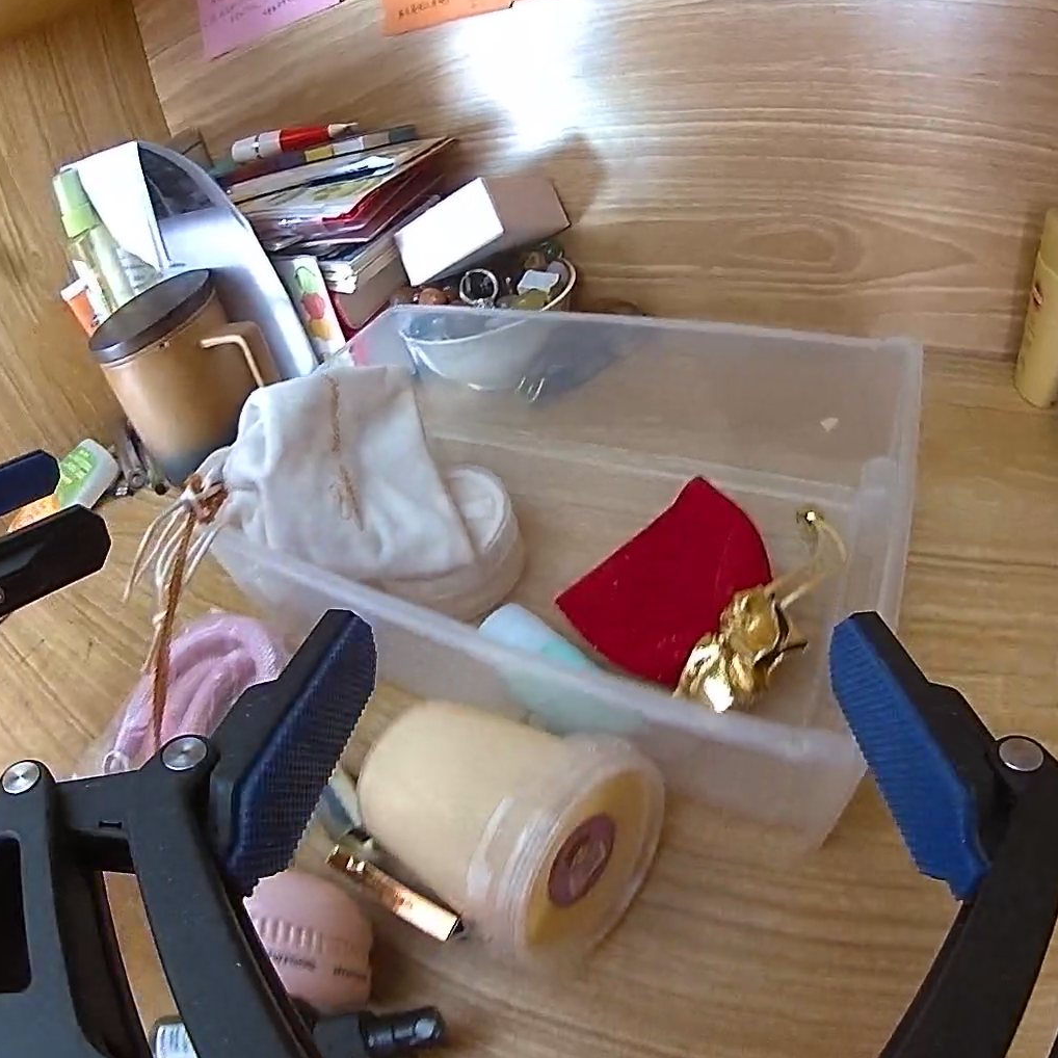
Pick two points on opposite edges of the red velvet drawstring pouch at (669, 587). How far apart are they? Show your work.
True size ≈ 7.0 cm
Edge pixels: (603, 654), (744, 513)
Apparent size = sqrt((744 - 603)^2 + (654 - 513)^2) = 199 px
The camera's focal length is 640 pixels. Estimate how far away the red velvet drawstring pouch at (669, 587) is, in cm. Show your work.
Depth = focal length * true size / apparent size = 640 * 7.0 / 199 = 22.5 cm
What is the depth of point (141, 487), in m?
0.365
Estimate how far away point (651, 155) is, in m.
0.331
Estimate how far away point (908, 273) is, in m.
0.318
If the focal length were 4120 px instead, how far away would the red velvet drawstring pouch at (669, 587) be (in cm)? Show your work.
Depth = focal length * true size / apparent size = 4120 * 7.0 / 199 = 144.9 cm
